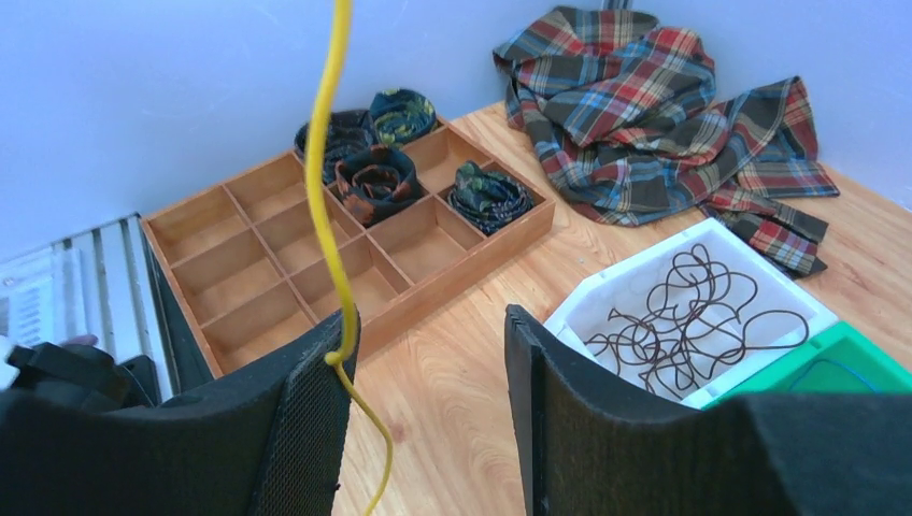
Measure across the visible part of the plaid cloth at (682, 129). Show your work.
Physical size ≈ 40.0 cm
Edges: (507, 82), (821, 167)
Size in pixels = √((821 − 507)² + (167 − 82)²) = 325 px
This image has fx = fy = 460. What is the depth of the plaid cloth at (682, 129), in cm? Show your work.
Depth = focal length × physical size ÷ size in pixels = 460 × 40.0 ÷ 325 = 56.6 cm
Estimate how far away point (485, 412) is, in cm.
38.2
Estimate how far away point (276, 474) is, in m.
0.074
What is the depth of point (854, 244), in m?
0.475
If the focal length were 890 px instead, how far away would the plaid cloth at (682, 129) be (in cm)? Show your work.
Depth = focal length × physical size ÷ size in pixels = 890 × 40.0 ÷ 325 = 109.5 cm
